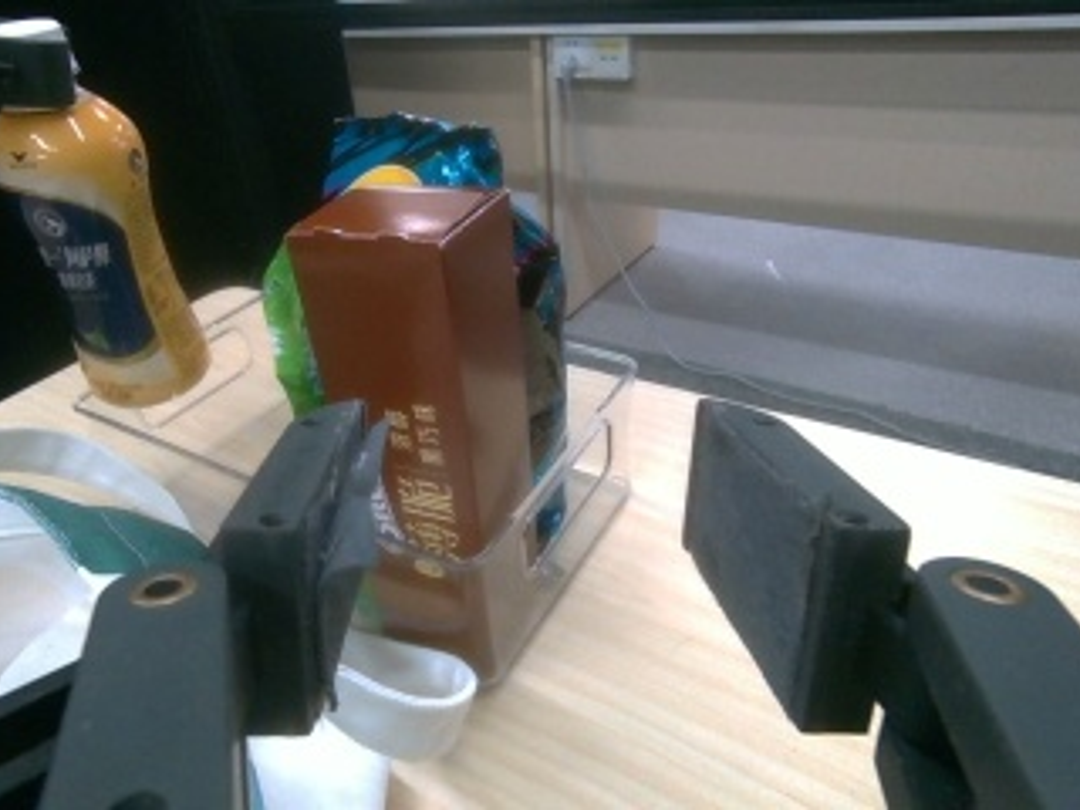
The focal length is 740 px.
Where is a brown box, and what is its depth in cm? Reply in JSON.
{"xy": [403, 264], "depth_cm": 20.6}
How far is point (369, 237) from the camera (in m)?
0.206
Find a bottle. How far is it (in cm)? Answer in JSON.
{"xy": [65, 153], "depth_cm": 28.2}
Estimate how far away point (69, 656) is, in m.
0.305
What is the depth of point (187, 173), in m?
1.439
